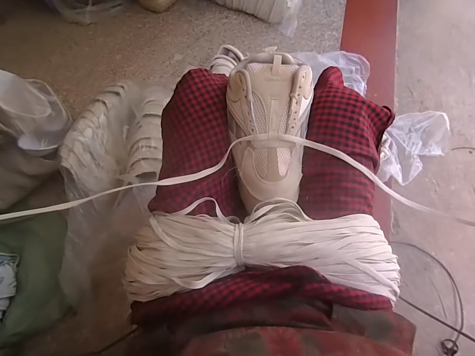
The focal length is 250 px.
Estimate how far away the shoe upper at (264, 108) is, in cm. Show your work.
Edge pixels: (269, 47), (284, 198)
Real span ≈ 21.5 cm
Apparent span = √((284 − 269)² + (198 − 47)²) = 152 px
Depth = focal length × real span / apparent span = 250 × 21.5 / 152 = 35.4 cm
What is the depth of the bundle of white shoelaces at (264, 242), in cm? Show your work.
Edge pixels: (127, 255), (397, 256)
Real span ≈ 35.5 cm
Apparent span = √((397 − 127)² + (256 − 255)²) = 270 px
Depth = focal length × real span / apparent span = 250 × 35.5 / 270 = 32.9 cm
